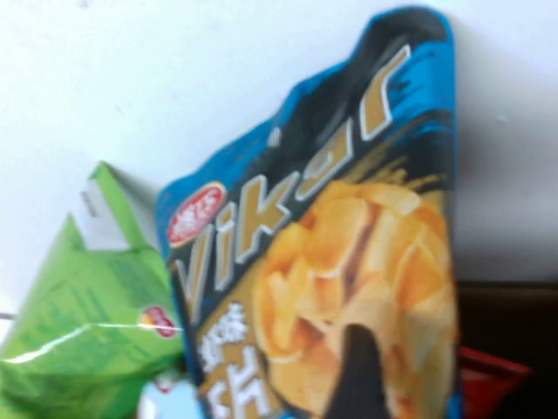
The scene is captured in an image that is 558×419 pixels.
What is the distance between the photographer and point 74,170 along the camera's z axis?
11.30 inches

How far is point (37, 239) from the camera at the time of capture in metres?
0.342

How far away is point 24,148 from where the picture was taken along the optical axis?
0.937 ft

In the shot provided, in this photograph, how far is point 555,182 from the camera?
221mm

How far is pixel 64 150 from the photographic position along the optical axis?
0.916ft

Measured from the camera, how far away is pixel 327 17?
18.9 centimetres
